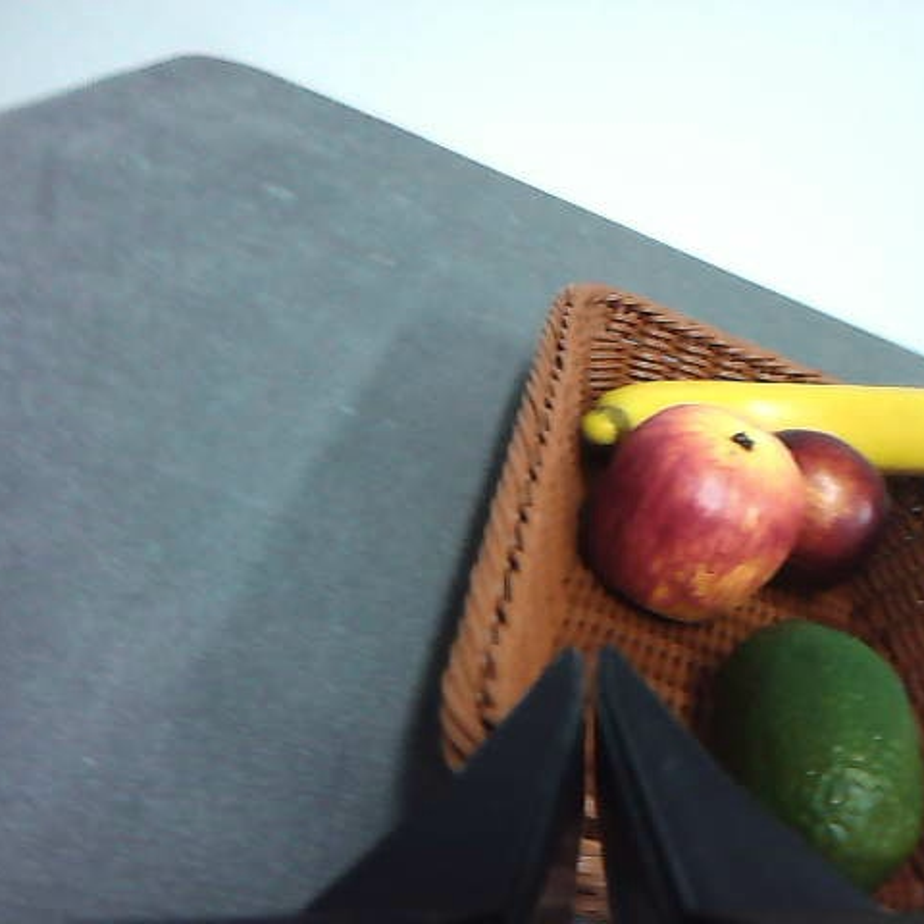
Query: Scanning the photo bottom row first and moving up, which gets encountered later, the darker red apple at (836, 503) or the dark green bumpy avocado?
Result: the darker red apple
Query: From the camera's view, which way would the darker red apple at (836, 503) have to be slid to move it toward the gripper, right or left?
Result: left
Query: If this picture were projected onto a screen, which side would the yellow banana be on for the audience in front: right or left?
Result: right
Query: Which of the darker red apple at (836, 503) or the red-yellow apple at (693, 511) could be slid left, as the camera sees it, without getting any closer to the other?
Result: the red-yellow apple
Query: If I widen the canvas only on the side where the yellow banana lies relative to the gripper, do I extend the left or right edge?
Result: right
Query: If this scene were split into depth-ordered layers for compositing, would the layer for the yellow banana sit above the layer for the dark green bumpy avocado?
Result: no
